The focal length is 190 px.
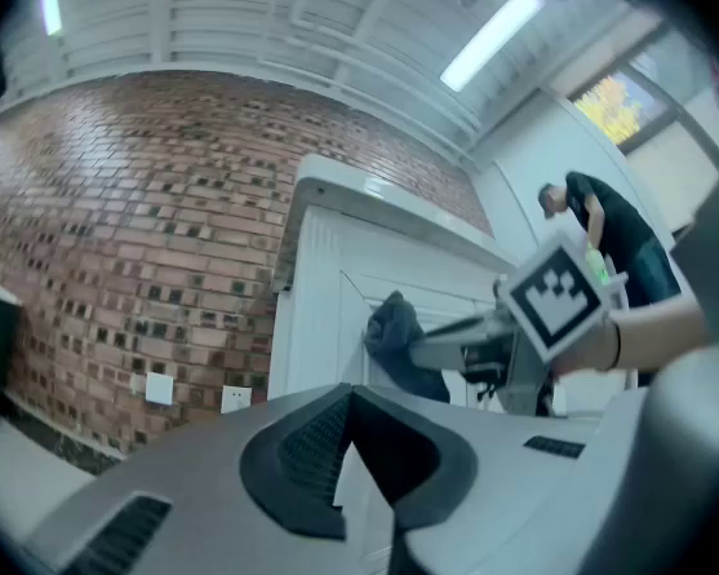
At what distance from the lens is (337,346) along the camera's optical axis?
23.7 centimetres

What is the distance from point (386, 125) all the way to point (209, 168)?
1.676 meters

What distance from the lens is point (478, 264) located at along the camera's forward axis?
44.9 cm

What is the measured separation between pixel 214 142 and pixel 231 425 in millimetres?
1279

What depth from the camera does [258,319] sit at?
2.053 feet

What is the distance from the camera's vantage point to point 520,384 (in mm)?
124

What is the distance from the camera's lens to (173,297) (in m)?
0.507

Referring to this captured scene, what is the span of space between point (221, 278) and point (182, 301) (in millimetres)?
159

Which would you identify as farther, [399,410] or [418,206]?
[418,206]

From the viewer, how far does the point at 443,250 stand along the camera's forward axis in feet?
1.277

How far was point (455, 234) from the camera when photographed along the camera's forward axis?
1.171 feet

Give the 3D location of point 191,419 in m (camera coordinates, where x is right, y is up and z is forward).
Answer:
(-0.530, -0.426, 0.426)

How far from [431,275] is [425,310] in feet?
0.236

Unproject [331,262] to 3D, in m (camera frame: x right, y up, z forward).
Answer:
(-0.039, 0.034, 0.264)

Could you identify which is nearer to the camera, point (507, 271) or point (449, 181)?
point (507, 271)

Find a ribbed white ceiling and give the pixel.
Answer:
(235, 9)

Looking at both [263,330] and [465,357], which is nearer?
[465,357]

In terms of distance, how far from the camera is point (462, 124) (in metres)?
1.743
